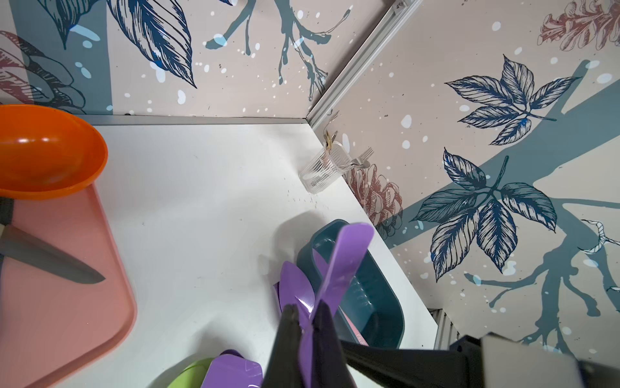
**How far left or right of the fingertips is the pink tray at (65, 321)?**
Left 9.8 in.

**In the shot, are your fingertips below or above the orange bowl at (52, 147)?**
Below.

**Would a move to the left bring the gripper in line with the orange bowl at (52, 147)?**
Yes.

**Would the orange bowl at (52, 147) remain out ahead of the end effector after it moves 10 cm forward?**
Yes.

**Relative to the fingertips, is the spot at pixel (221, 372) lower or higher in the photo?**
Lower.

